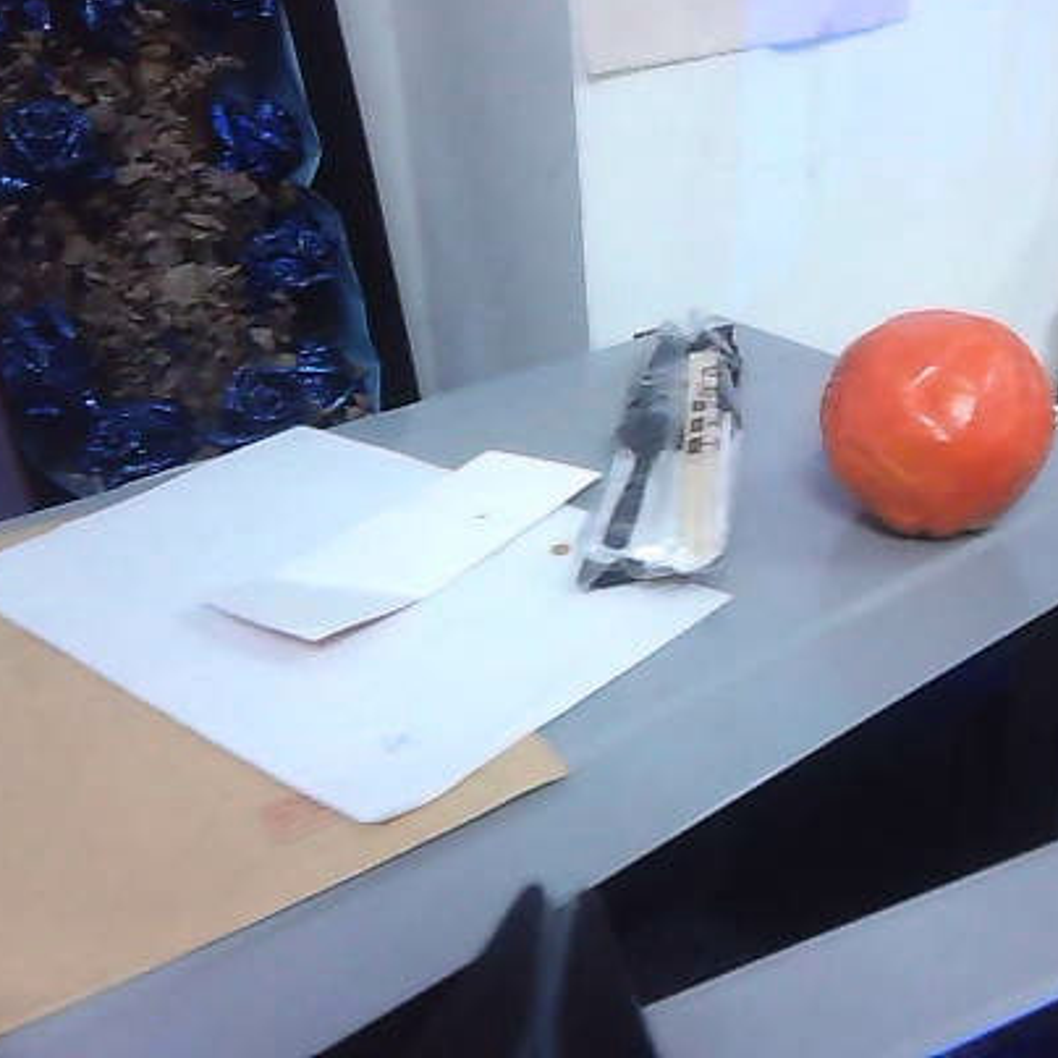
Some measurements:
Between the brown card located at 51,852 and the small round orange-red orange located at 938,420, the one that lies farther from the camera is the small round orange-red orange.
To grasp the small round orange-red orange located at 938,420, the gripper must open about 75 mm.
